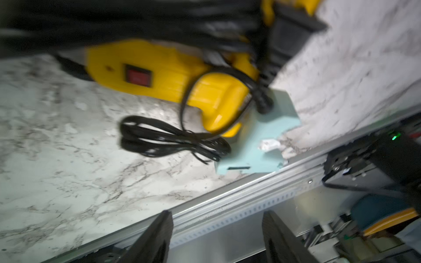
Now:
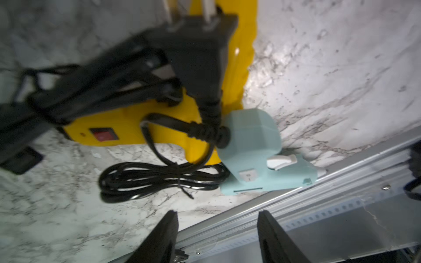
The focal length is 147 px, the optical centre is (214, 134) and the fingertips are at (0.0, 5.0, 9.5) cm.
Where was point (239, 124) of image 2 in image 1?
[279, 97]
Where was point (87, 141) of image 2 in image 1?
[108, 79]
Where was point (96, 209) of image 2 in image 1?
[30, 187]
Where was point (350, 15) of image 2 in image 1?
[330, 54]
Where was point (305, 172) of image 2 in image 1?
[281, 158]
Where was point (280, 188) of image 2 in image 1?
[260, 171]
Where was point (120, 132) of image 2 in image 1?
[159, 79]
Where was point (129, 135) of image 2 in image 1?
[164, 87]
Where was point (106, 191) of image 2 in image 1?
[127, 137]
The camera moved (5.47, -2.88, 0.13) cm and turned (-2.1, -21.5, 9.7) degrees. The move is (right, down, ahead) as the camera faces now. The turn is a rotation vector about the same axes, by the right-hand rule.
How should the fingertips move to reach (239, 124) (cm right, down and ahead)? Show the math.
Same point in image 1: (279, 97)
Lens distortion: small
With the camera's turn undone = (279, 97) rotated by (2.1, 21.5, -9.7) degrees = (353, 60)
Disparity in x = 353 - 239 = 114 px
Pixels from centre = 353 - 214 = 139 px
Depth = (focal length · move right - pixels from centre · move ahead) / disparity = (147 · 5.47 - 139 · 0.13) / 114 = (804.09 - 18.07) / 114 = 786.02 / 114 = 6.9 cm
Right of the camera = (x - centre x) · depth / focal length = (239 - 214) · 6.9 / 147 = 1.2 cm
Down from the camera = (y - centre y) · depth / focal length = (124 - 134) · 6.9 / 147 = -0.5 cm
From the fingertips = (right, down, depth) - fingertips = (1.2, -0.5, 6.9) - (0.0, 5.0, 9.5) = (1.2, -5.5, -2.6) cm
If I closed now, would that point be between the fingertips? no
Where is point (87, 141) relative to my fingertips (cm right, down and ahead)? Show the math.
Same point in image 1: (108, 79)
Lens distortion: small
With the camera's turn undone = (108, 79) rotated by (2.1, 21.5, -9.7) degrees = (169, 94)
Disparity in x = 169 - 87 = 82 px
Pixels from centre = 169 - 214 = -45 px
Depth = (focal length · move right - pixels from centre · move ahead) / disparity = (147 · 5.47 - (-45) · 0.13) / 82 = (804.09 - (-5.85)) / 82 = 809.94 / 82 = 9.9 cm
Right of the camera = (x - centre x) · depth / focal length = (87 - 214) · 9.9 / 147 = -8.6 cm
Down from the camera = (y - centre y) · depth / focal length = (141 - 134) · 9.9 / 147 = 0.5 cm
From the fingertips = (right, down, depth) - fingertips = (-8.6, 0.5, 9.9) - (0.0, 5.0, 9.5) = (-8.6, -4.5, 0.4) cm
If I closed now, would that point be between the fingertips? no
